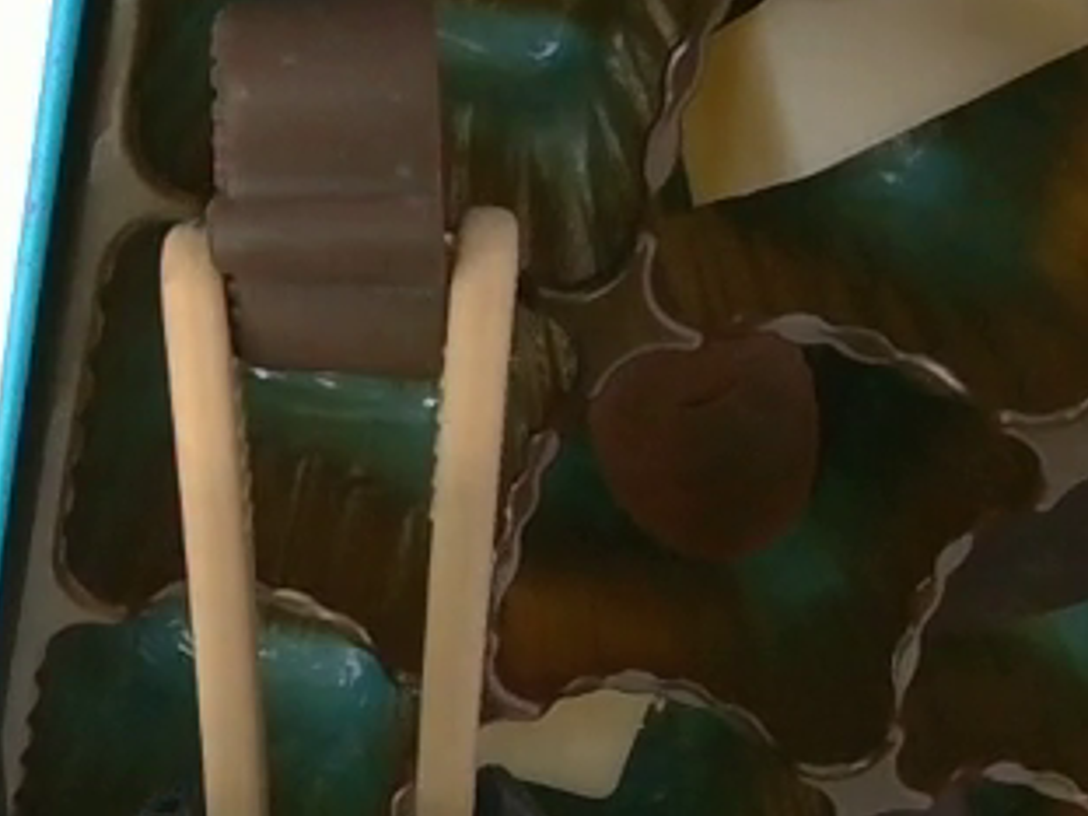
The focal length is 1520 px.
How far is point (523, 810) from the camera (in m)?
0.13
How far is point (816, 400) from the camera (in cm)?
15.5
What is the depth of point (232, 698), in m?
0.12
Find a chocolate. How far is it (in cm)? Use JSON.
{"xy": [701, 418], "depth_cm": 15.7}
